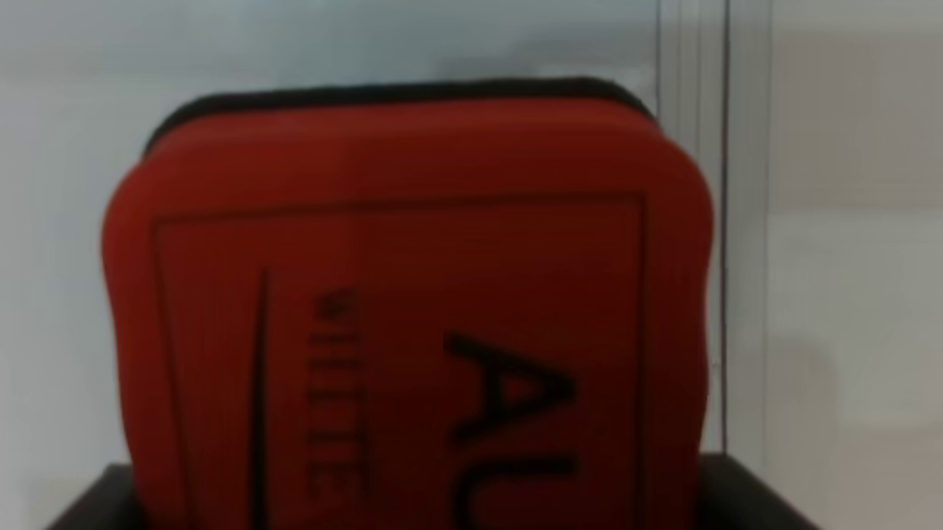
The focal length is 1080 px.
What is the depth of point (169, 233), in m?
0.087
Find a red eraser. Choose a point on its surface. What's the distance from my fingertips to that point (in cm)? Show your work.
Where the fingertips would meet: pixel (412, 510), depth ≈ 12.0 cm
Red eraser: pixel (405, 381), depth ≈ 9.0 cm
Ahead = object depth - fingertip depth = 9.0 - 12.0 = -3.0 cm
Right of the fingertips ≈ -0.1 cm
Down from the fingertips ≈ -1.8 cm
Distance = √(ahead² + right² + down²) = √((-3.0)² + (-0.1)² + (-1.8)²) = 3.5 cm
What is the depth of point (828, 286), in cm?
19.6
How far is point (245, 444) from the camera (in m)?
0.091
